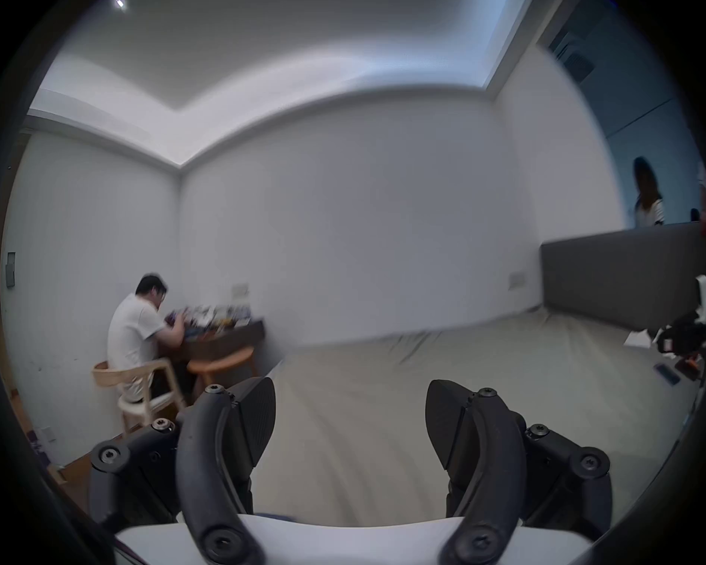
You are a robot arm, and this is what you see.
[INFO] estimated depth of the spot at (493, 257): 135.1 cm
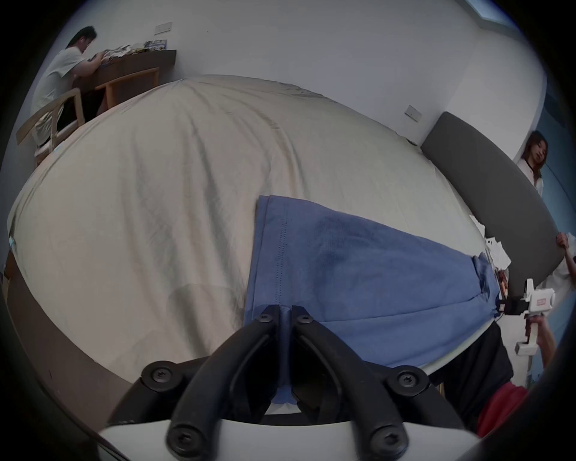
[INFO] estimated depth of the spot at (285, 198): 19.0 cm
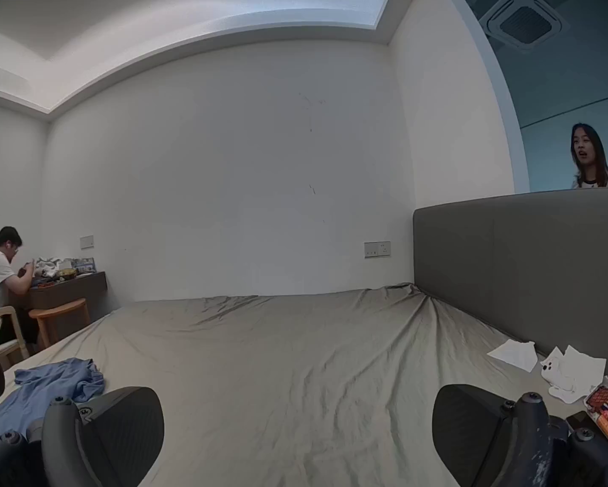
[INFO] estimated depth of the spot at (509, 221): 63.7 cm
